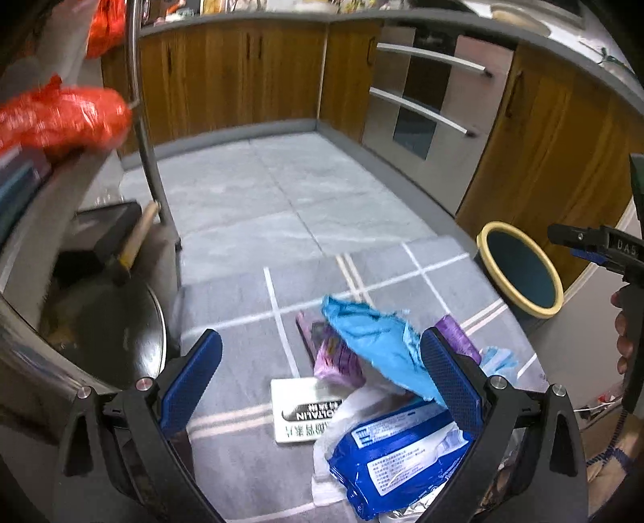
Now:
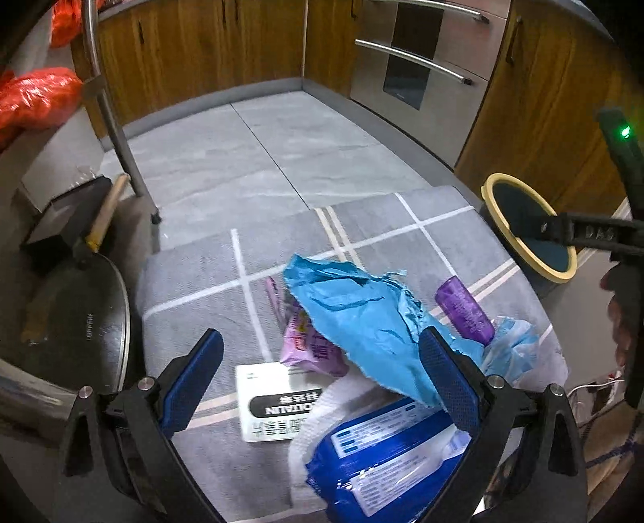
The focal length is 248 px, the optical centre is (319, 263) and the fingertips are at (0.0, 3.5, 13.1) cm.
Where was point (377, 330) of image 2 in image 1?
[388, 352]
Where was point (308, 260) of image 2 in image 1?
[336, 300]
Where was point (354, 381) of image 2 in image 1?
[369, 392]
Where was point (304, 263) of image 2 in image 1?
[332, 301]
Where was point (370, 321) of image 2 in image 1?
[382, 346]
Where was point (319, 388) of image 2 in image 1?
[339, 399]
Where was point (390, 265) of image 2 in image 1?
[395, 305]
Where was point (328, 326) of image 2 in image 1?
[355, 347]
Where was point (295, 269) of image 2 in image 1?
[328, 306]
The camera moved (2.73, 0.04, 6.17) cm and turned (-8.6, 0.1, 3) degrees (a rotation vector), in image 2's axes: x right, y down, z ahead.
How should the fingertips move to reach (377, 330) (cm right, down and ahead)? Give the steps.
Match in image 1: (388, 352)
Lens distortion: too large to triangulate
Depth by eye ≈ 16.4 cm
Right of the camera ≈ 4.0 cm
Down from the camera ≈ 4.6 cm
From the fingertips = (right, down, depth) − fingertips = (4.0, 4.6, 16.4) − (0.0, 3.5, 13.1) = (4.0, 1.1, 3.3) cm
Between the fingers? no
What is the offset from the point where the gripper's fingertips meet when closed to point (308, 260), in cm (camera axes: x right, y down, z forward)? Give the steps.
Match in image 1: (336, 300)
Lens distortion: small
Without the rotation = (336, 300) rotated by (8.6, -0.1, -3) degrees = (336, 262)
Shift in x = 336 − 308 = 28 px
Pixels from centre = 336 − 319 = 17 px
Depth = (focal length × move right − pixels from centre × move ahead) / shift = (248 × 2.73 − 17 × 6.17) / 28 = (677.04 − 104.89) / 28 = 572.15 / 28 = 20.4 cm
Right of the camera = (x − centre x) × depth / focal length = (308 − 319) × 20.4 / 248 = -0.9 cm
Down from the camera = (y − centre y) × depth / focal length = (260 − 263) × 20.4 / 248 = -0.2 cm
From the fingertips = (right, down, depth) − fingertips = (-0.9, -0.2, 20.4) − (0.0, 3.5, 13.1) = (-0.9, -3.7, 7.3) cm
Between the fingers? no
